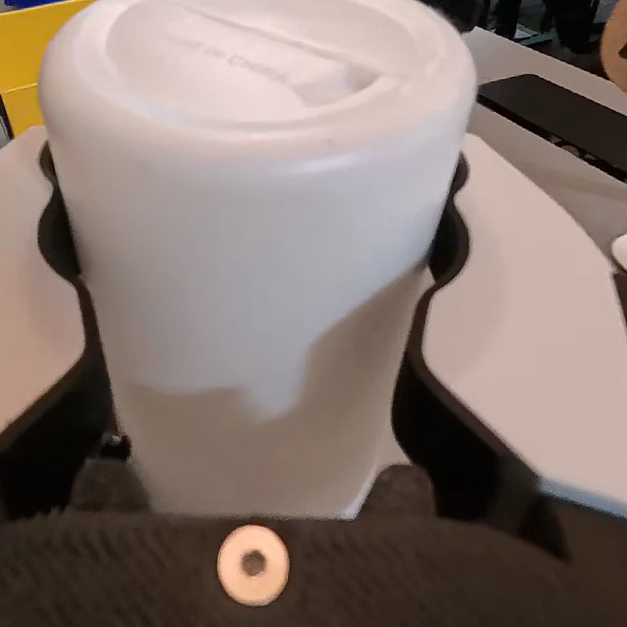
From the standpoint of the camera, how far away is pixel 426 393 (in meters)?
0.078

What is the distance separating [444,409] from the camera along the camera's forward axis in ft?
0.251

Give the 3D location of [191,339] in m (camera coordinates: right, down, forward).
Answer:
(-0.020, 0.003, 0.098)

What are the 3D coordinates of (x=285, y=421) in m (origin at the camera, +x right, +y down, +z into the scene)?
(-0.006, 0.017, 0.114)

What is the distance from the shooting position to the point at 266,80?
0.271ft

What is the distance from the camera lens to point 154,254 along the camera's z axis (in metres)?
0.086

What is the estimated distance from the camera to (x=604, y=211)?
19.80 inches

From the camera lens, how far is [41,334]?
0.250 feet

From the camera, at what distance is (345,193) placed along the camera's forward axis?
0.079 metres

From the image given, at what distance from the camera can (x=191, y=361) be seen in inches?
4.03

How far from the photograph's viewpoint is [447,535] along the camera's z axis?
0.202 feet
